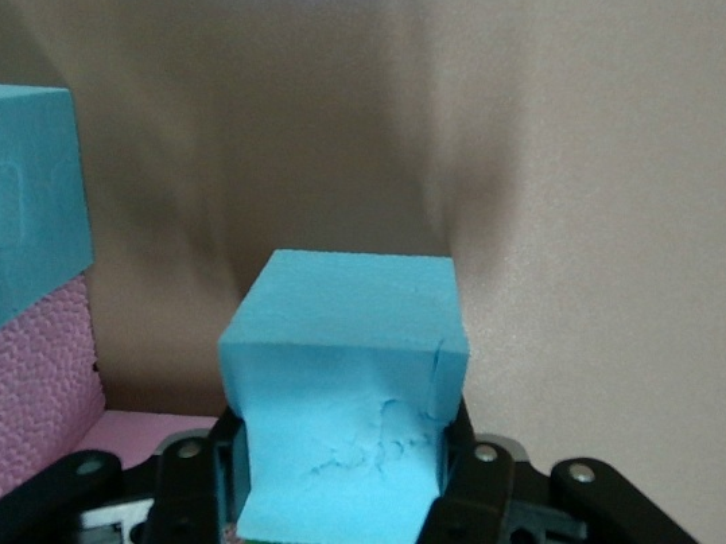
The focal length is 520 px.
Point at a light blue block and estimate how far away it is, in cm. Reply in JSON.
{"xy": [19, 226], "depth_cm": 14.2}
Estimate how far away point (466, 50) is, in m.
0.152
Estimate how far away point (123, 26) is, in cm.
15.3
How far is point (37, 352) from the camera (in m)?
0.158
